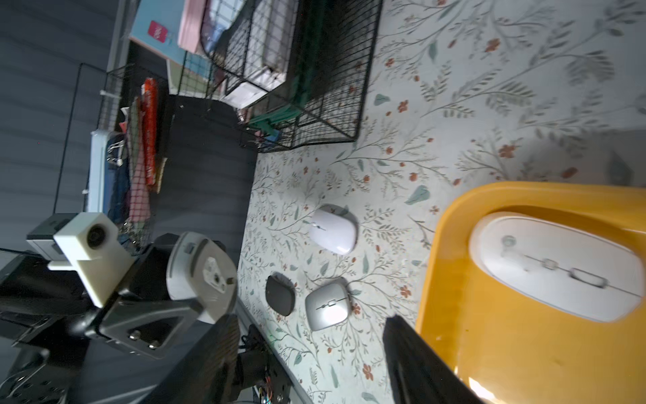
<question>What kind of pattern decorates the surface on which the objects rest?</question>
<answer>A floral and leafy pattern</answer>
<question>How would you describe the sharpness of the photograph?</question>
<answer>The photograph is somewhat soft and blurry.</answer>
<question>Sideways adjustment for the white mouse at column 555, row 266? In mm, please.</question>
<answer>Right 178 millimeters</answer>
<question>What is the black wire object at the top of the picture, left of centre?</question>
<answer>A wire basket</answer>
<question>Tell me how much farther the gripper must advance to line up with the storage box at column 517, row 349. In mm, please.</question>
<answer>Around 59 millimeters</answer>
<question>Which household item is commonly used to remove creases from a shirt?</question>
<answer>A clothes iron</answer>
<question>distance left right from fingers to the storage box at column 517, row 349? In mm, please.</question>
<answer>Right 176 millimeters</answer>
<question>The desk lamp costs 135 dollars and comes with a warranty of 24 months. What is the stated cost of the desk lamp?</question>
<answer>The desk lamp costs 135 dollars.</answer>
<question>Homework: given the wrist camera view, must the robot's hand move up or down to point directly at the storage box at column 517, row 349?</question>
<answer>Down</answer>
